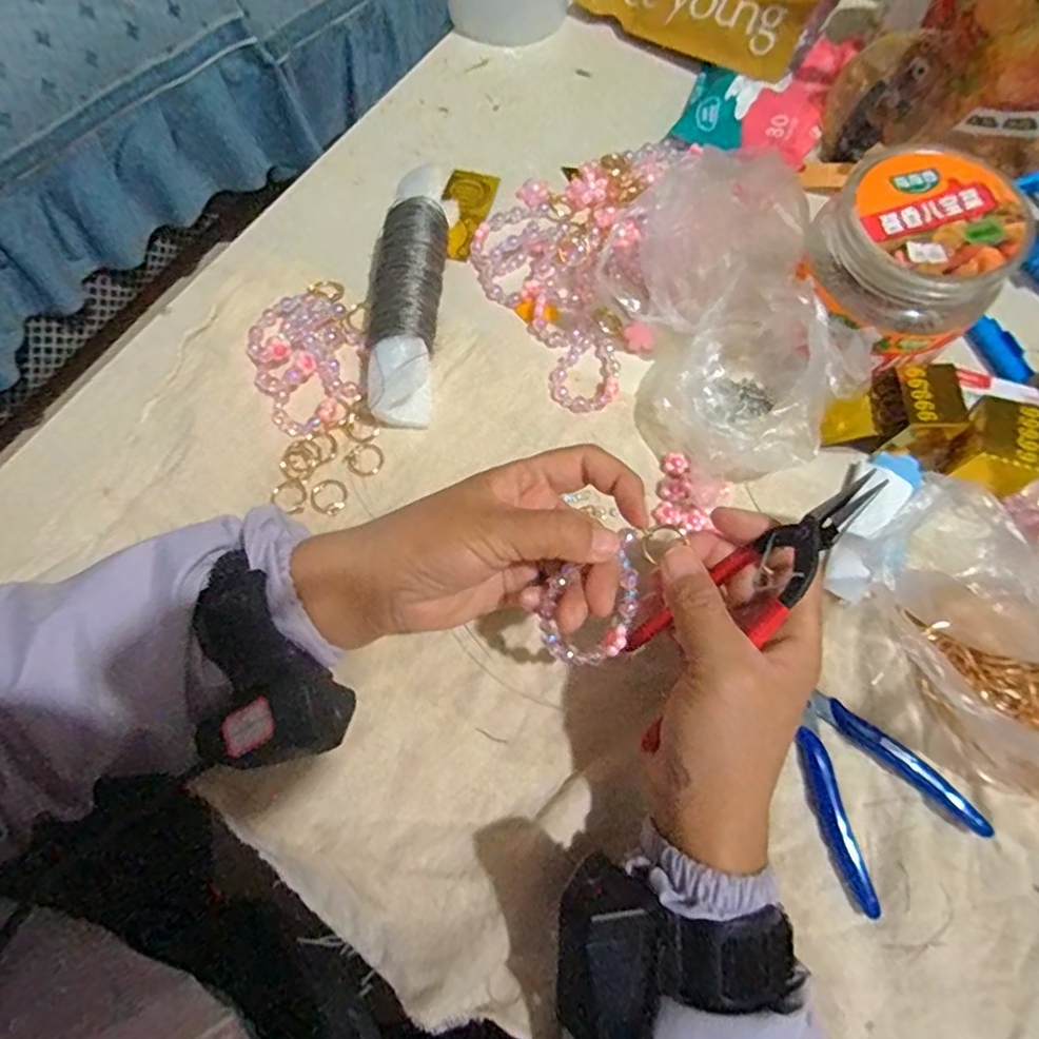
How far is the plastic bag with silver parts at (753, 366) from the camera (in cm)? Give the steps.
Endpoints: (802, 281), (656, 453)
Real size ≈ 13.6 cm
Size in the image = √((802 − 656)² + (453 − 281)²) = 226 px
Focal length ≈ 620 px
Distance = focal length × real size / size in the image = 620 × 13.6 / 226 = 37.3 cm
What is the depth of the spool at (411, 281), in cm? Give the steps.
Endpoints: (418, 167), (391, 426)
Real size ≈ 17.3 cm
Size in the image = √((418 − 391)² + (426 − 167)²) = 260 px
Distance = focal length × real size / size in the image = 620 × 17.3 / 260 = 41.3 cm
